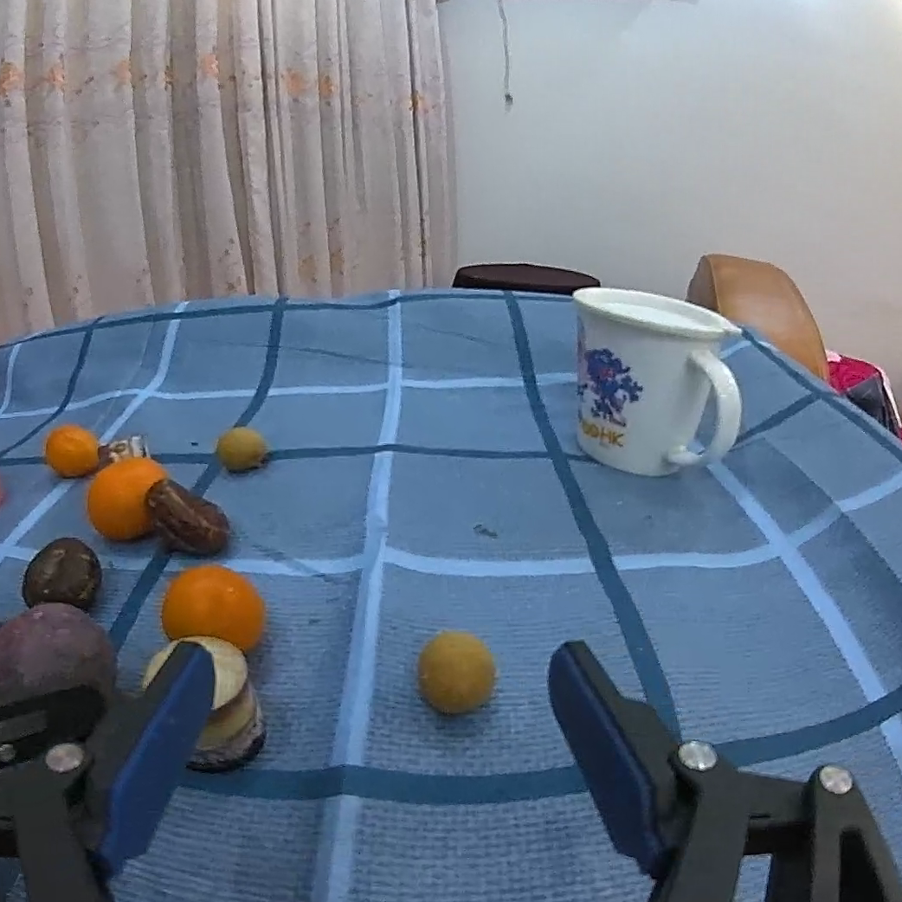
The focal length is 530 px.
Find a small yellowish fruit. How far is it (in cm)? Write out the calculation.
Position in the image: (454, 662)
Edges: (418, 673), (495, 673)
Size in the image = 495 − 418 = 77 px
Actual size ≈ 2.4 cm
Distance = focal length × actual size / size in the image = 530 × 2.4 / 77 = 16.5 cm
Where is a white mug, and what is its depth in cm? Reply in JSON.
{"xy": [651, 365], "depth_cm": 24.8}
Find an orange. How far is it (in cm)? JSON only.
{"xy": [209, 600], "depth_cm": 17.0}
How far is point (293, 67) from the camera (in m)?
1.296
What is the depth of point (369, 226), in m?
1.950
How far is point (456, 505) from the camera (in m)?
0.265
